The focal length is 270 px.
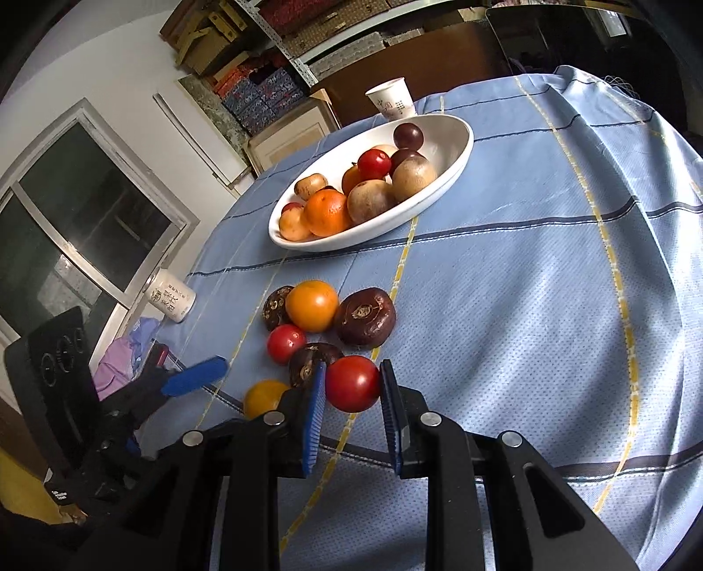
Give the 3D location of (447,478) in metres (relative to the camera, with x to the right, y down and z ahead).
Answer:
(0.023, 0.045, 0.054)

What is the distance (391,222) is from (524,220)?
10.4 cm

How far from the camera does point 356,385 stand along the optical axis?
115mm

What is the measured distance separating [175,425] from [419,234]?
337 mm

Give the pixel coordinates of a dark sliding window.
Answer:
(79, 229)

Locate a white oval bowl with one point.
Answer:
(457, 145)

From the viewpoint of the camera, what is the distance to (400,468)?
0.215ft

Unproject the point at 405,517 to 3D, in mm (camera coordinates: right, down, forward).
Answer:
(26, 108, 100)

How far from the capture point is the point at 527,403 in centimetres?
10.6

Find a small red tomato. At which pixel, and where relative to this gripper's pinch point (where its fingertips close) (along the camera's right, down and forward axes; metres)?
[287,344], offset (-0.048, -0.004, 0.058)

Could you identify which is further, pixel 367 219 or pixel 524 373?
pixel 367 219

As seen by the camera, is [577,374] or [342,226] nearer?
[577,374]

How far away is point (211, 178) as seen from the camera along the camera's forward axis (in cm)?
132.8

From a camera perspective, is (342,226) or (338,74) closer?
(342,226)

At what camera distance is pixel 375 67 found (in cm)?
89.6

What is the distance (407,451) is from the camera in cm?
6.9

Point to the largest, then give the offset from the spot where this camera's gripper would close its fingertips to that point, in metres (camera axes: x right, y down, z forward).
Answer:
[365, 316], offset (0.007, -0.026, 0.041)

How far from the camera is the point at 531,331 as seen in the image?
4.92 inches

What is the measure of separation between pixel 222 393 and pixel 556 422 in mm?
267

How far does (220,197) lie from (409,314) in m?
1.595

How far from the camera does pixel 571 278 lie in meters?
0.124

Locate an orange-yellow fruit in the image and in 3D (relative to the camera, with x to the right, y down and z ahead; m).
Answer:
(312,305), at (-0.029, 0.004, 0.186)
